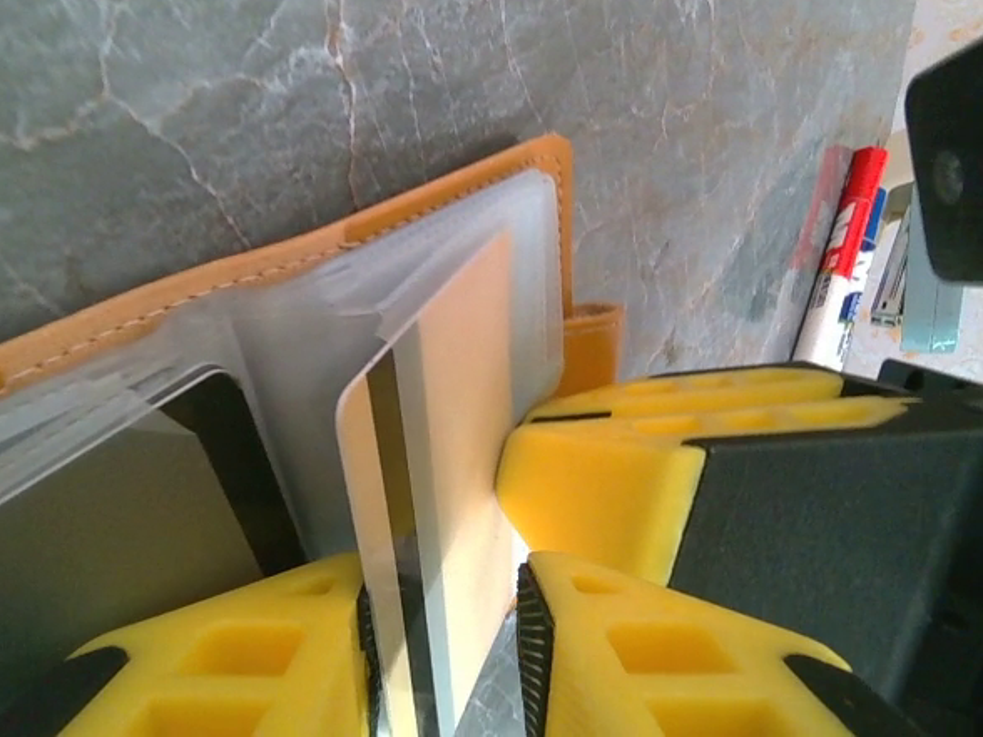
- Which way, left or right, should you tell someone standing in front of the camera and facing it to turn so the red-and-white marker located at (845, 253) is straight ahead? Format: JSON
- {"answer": "left"}
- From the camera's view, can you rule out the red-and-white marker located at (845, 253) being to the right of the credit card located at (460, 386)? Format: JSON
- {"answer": "no"}
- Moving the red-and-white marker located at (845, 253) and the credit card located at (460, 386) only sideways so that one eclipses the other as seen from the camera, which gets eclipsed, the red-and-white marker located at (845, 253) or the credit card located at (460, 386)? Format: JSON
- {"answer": "the red-and-white marker"}
